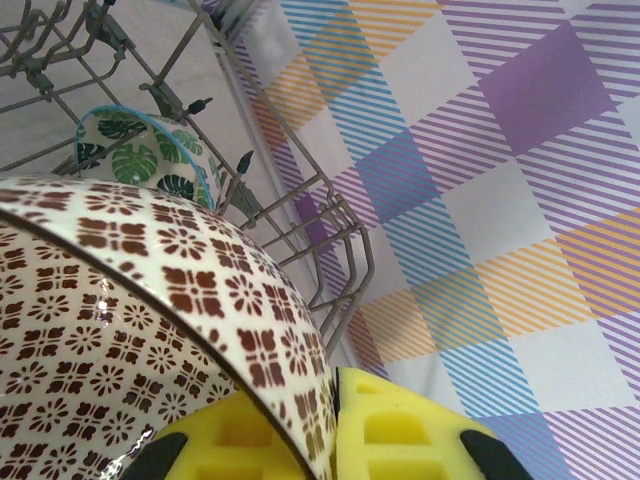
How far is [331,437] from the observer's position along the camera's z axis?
0.196 ft

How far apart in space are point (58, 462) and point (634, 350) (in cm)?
44.7

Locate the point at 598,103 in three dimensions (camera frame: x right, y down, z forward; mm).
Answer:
(250, -122, 343)

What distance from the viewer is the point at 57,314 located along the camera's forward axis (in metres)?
0.119

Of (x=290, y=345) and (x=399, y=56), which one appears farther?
(x=399, y=56)

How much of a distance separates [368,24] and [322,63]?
0.256 feet

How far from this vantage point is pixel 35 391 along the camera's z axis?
0.394ft

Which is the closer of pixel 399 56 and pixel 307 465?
pixel 307 465

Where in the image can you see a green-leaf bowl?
(141, 154)

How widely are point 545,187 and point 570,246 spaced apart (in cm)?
6.2

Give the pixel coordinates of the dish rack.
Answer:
[352, 233]

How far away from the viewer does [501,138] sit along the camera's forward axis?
39.8 cm

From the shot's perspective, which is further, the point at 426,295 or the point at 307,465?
the point at 426,295

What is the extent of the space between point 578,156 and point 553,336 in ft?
0.596

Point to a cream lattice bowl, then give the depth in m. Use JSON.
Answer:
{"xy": [131, 320], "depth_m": 0.129}

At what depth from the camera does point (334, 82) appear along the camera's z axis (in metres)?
0.511

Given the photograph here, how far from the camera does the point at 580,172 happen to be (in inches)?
14.22

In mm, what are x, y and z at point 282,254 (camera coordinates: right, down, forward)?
(-40, 16, 478)

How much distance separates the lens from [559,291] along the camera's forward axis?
1.282ft

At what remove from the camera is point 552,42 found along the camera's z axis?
0.356m
